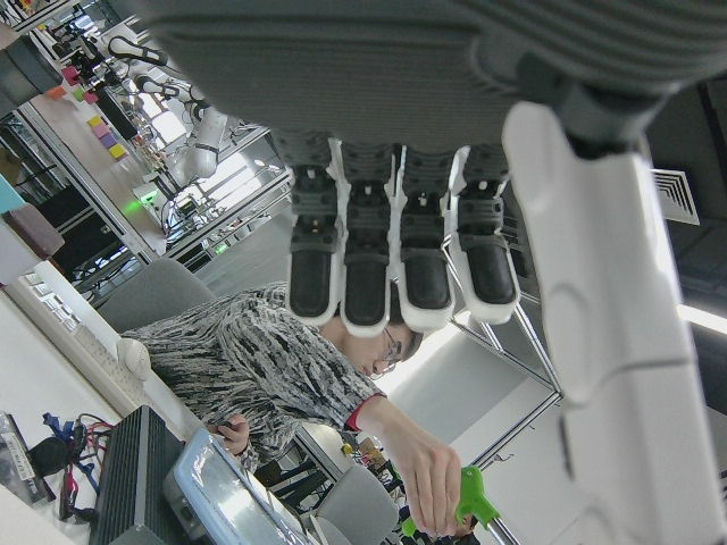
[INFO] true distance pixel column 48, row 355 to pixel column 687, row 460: 78.8cm
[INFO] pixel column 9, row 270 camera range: 54.4cm
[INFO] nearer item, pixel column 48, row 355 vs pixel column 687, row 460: Pixel column 687, row 460
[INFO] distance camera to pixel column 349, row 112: 8.9cm
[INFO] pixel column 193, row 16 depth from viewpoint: 7.4cm
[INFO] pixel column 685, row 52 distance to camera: 6.3cm
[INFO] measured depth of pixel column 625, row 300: 6.8cm
